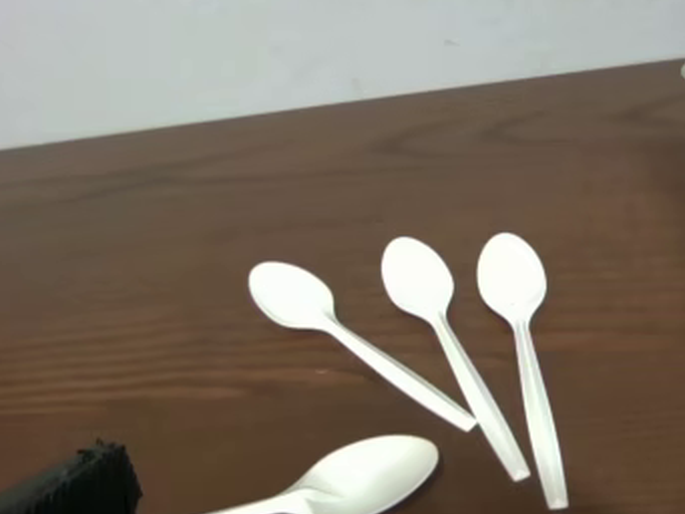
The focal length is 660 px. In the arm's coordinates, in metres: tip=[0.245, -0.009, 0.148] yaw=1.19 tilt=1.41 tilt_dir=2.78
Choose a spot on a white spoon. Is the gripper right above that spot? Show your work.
White spoon: pixel (292, 296)
Where the gripper would land: below the picture
Gap right in the picture ≈ -0.098 m
Gap up in the picture ≈ 0.228 m
Picture right, in the arm's axes = (cos(yaw), sin(yaw)) = (cos(1.19), sin(1.19)) = (0.372, 0.928)
Picture up, in the arm's axes = (-sin(yaw), cos(yaw)) = (-0.928, 0.372)
Move = gap right × picture right + gap up × picture up = -0.098 × (0.372, 0.928) + 0.228 × (-0.928, 0.372) = (-0.248, -0.006) m
New position = tip + move = (0.245, -0.009) + (-0.248, -0.006) = (-0.003, -0.015) m
Distance to move = √((-0.248)² + (-0.006)²) = 0.248 m
Lined up (within 0.02 m)? 0.248 ≥ 0.02, so no
